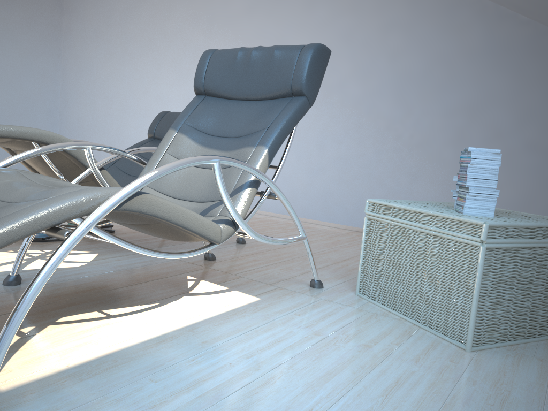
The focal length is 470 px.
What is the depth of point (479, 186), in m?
2.045
